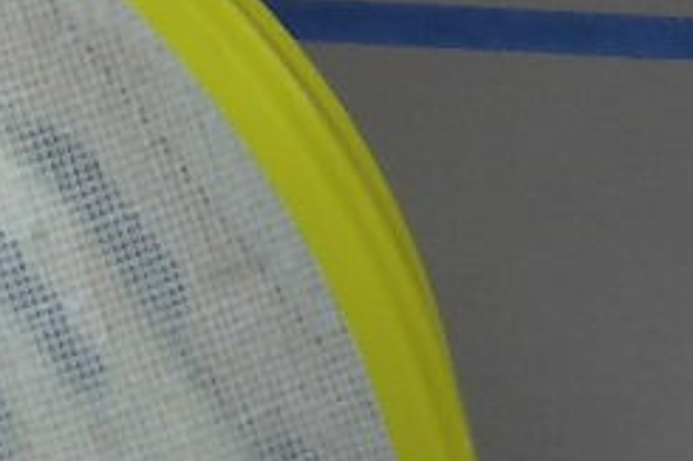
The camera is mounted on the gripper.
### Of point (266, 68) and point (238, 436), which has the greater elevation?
point (266, 68)

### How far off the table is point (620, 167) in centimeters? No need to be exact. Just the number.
0

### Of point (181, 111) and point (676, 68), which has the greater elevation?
point (181, 111)

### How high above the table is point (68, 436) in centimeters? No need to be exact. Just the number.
14

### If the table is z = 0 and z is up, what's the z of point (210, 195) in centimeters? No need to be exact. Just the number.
15

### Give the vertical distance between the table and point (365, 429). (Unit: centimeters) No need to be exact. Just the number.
15

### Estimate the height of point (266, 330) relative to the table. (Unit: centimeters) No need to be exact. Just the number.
14

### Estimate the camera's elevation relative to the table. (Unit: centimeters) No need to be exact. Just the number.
30

